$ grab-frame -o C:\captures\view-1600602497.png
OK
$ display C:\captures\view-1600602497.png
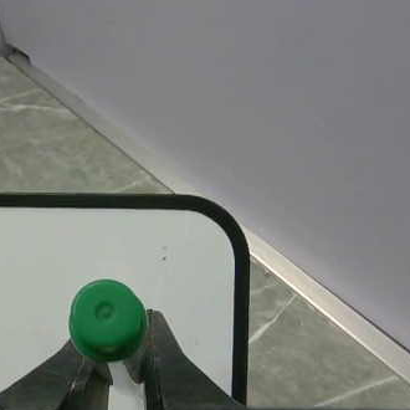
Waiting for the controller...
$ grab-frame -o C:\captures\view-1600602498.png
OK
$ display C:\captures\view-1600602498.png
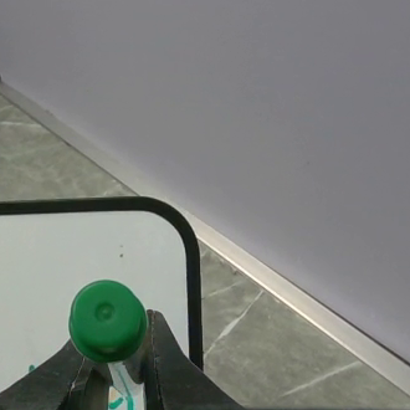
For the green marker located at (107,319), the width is 1.5 cm.
